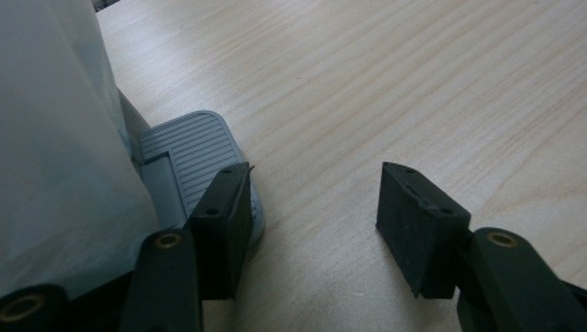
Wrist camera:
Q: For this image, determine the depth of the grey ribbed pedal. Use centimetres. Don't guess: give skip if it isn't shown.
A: 13.7
